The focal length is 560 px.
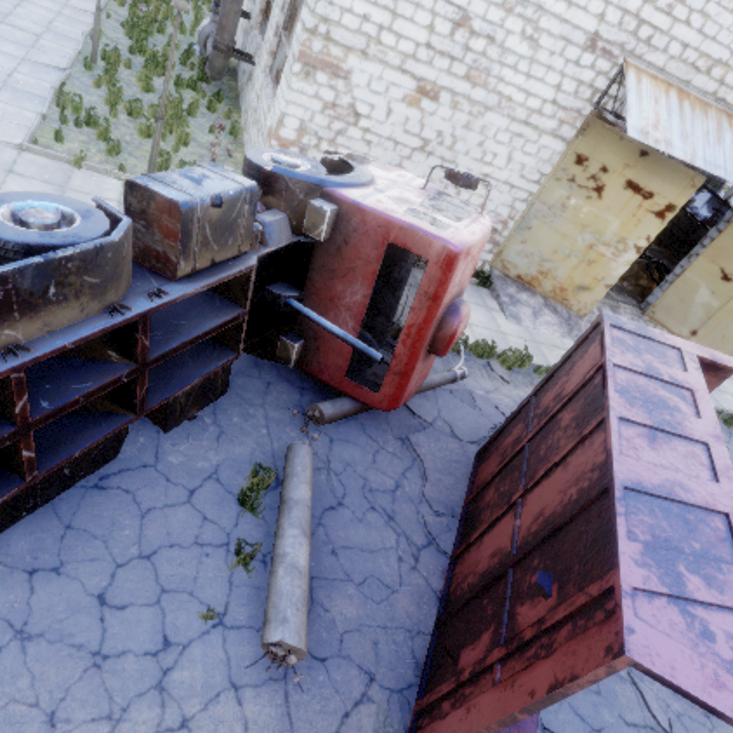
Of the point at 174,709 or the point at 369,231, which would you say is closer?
the point at 174,709

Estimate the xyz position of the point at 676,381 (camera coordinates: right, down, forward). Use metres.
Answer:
(3.73, 0.24, 7.38)

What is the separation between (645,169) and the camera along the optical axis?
1398 cm

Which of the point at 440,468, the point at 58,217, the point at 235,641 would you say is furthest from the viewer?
the point at 440,468

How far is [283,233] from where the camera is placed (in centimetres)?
785

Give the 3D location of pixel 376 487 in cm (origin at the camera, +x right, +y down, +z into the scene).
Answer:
(11, 183, 823)

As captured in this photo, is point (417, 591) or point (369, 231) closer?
point (417, 591)

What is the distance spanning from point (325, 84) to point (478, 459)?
26.7 ft

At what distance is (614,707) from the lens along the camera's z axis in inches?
278

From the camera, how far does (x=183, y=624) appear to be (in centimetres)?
540

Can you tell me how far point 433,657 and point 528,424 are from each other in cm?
351

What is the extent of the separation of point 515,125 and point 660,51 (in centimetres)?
301

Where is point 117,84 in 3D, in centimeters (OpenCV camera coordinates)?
(-691, -765, 1554)

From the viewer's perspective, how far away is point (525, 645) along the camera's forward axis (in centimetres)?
471

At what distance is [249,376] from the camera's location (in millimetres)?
8866

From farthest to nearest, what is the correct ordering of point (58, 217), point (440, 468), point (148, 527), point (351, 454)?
point (440, 468) → point (351, 454) → point (148, 527) → point (58, 217)

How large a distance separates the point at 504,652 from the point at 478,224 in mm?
5684

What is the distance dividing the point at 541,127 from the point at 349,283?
311 inches

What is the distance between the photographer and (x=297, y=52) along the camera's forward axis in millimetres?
11642

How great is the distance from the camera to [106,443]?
6.14 metres

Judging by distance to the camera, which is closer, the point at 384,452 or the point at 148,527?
the point at 148,527

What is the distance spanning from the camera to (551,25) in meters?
12.4

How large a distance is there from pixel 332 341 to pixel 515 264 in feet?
27.9
